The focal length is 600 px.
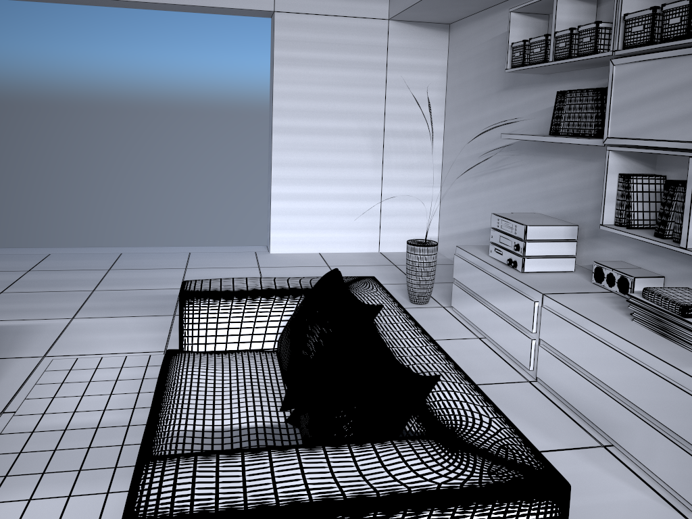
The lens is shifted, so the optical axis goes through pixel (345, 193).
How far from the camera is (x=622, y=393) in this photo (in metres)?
2.32

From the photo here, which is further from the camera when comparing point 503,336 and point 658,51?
point 503,336

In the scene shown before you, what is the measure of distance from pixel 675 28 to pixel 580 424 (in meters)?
1.72

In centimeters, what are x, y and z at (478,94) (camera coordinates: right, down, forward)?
(112, -83, 504)

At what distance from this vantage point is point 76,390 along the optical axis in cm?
271

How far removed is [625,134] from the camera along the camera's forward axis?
2737mm

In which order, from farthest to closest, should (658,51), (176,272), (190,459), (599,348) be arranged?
1. (176,272)
2. (658,51)
3. (599,348)
4. (190,459)

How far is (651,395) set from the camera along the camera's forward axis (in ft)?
7.09

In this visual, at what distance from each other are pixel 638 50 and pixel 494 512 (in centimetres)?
222

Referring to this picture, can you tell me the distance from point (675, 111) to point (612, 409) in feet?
4.04

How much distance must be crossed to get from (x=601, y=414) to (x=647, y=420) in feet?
0.87

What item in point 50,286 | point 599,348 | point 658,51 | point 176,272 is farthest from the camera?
point 176,272

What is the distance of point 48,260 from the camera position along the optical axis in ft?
16.6

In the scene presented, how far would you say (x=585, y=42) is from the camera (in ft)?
10.1

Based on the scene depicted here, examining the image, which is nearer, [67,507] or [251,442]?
[251,442]

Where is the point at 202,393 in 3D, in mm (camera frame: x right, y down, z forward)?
(-500, 698, 2073)

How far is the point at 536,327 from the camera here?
3.00 m

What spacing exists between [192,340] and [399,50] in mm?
3902

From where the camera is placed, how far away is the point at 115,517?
73.7 inches

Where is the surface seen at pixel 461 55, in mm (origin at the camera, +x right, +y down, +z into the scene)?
(1048, -1250, 5416)

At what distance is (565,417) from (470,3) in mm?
3234

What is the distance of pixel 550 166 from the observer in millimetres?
3920

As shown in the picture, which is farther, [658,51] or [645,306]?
[658,51]
